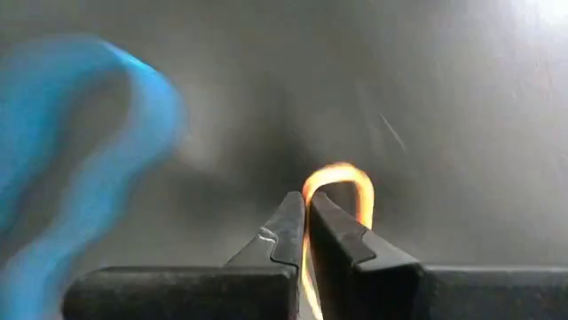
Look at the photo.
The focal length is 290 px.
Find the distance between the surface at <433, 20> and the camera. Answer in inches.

5 inches

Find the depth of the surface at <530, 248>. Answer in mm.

136 millimetres

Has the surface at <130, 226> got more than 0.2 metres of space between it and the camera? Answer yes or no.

No

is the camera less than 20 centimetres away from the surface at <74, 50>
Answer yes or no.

Yes

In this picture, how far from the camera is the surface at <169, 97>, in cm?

13 centimetres

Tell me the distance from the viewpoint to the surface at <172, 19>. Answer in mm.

130 millimetres

